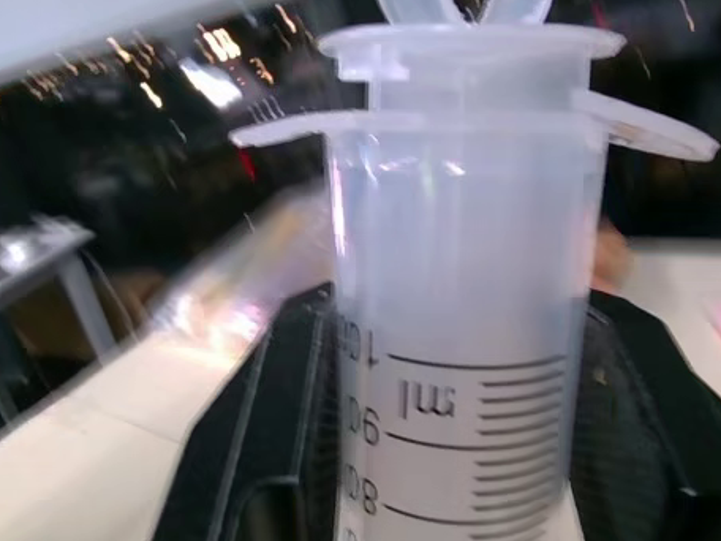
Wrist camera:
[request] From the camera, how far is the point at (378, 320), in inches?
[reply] Maybe 3.0 in.
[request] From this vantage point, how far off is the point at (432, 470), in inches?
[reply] It's 3.0 in away.
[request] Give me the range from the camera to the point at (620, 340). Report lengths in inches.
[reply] The depth is 2.9 in.
